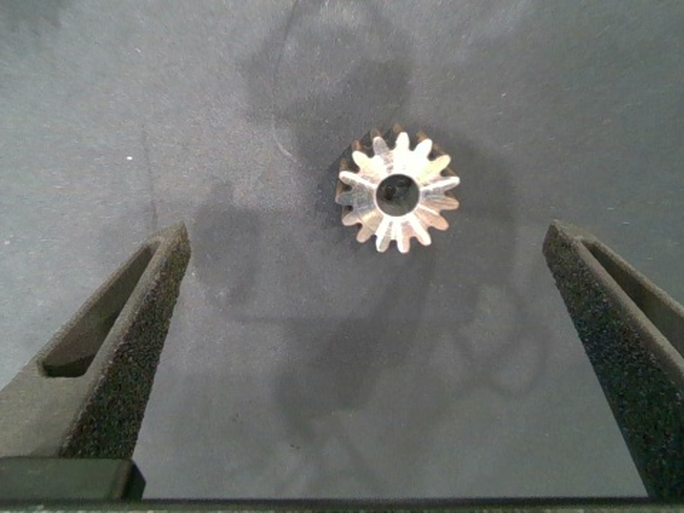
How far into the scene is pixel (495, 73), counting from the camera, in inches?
6.6 in
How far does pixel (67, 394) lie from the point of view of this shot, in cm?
7.1 cm
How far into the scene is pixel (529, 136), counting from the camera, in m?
0.177 m
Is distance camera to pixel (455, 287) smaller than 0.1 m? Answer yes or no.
no
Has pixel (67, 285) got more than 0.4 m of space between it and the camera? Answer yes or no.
no
